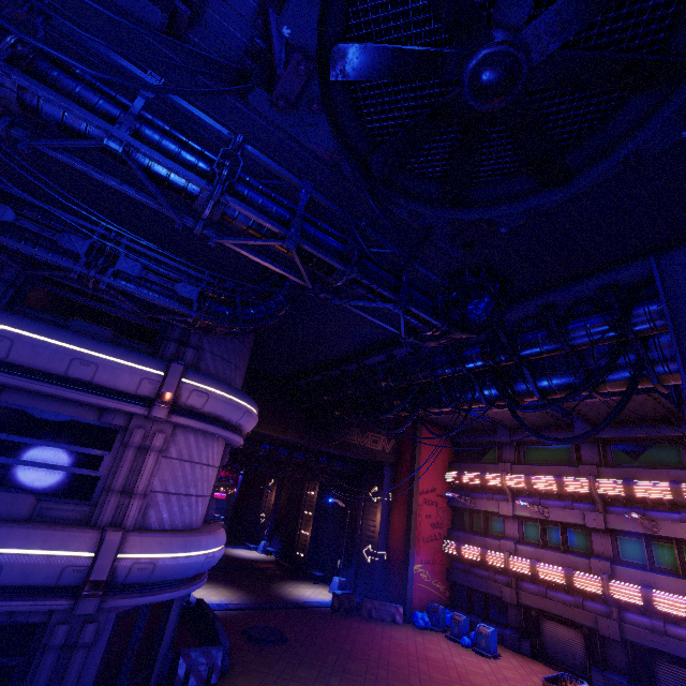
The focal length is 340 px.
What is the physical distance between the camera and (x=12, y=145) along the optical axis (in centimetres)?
805

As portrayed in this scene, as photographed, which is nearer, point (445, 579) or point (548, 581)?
point (548, 581)

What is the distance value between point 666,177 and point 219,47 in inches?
324

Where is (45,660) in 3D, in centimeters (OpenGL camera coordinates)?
(-697, -745, -804)

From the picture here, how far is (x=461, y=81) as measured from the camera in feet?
14.8

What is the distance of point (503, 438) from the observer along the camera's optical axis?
24156mm

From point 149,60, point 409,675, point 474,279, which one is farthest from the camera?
point 409,675

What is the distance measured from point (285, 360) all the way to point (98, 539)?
37.5 ft

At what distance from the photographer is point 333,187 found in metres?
7.73

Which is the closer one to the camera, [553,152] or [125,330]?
[553,152]

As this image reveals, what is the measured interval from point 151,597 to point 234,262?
32.1ft

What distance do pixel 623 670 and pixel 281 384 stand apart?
22.3 metres

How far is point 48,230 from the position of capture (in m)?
7.48

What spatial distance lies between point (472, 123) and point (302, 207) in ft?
9.49

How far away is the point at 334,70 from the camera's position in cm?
482

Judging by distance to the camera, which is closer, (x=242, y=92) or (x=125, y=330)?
(x=242, y=92)

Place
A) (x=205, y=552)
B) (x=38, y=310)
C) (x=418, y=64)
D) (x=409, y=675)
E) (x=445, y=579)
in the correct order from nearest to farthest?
(x=418, y=64)
(x=38, y=310)
(x=205, y=552)
(x=409, y=675)
(x=445, y=579)

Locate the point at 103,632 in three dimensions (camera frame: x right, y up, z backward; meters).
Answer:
(-6.25, -7.57, -8.95)

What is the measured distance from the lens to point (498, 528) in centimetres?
2305

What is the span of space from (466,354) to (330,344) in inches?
239

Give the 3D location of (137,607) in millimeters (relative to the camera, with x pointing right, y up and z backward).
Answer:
(-6097, -7848, -10188)

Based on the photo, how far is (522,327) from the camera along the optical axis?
1136 cm

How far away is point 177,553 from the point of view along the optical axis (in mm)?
9680
